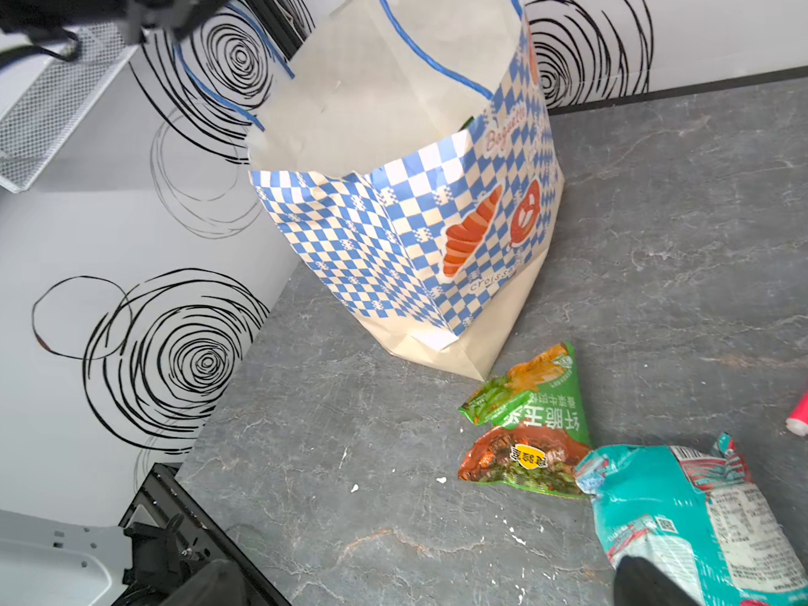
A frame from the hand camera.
(1) Suppose something hits the teal packet located at (683, 512) on the side opposite the green-and-orange packet located at (536, 443). Does the teal packet located at (683, 512) move right or left in the image?
Solution: left
(2) Suppose someone mistakenly exchanged the positions of the teal packet located at (683, 512) and the green-and-orange packet located at (536, 443). Would the teal packet located at (683, 512) end up on the right or left of the green-and-orange packet located at (536, 443) from this camera's view?
Solution: left
